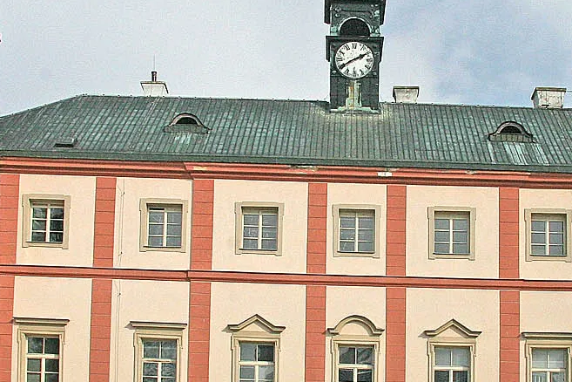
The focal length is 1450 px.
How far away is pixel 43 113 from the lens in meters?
43.5

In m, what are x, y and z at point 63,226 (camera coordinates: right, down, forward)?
(-6.16, 0.98, 40.63)

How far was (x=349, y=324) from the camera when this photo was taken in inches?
1582

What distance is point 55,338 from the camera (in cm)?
4016

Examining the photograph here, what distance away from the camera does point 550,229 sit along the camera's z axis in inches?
1612

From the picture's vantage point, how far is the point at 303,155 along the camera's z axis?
4148cm

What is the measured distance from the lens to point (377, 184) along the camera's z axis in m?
41.1

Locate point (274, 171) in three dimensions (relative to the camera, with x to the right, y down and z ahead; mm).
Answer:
(-315, -550, 40883)

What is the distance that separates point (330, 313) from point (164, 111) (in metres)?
8.53

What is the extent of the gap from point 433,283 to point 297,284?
12.5 ft

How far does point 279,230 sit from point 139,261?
157 inches

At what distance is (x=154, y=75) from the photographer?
47.9 m

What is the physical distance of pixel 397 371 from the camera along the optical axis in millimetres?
39991

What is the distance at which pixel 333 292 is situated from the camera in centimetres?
4039

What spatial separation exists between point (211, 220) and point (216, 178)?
1.20 m

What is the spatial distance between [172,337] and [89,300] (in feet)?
8.27

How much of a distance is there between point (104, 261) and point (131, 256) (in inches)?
29.4

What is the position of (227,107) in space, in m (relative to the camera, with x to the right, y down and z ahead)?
(-1.78, -2.54, 44.61)
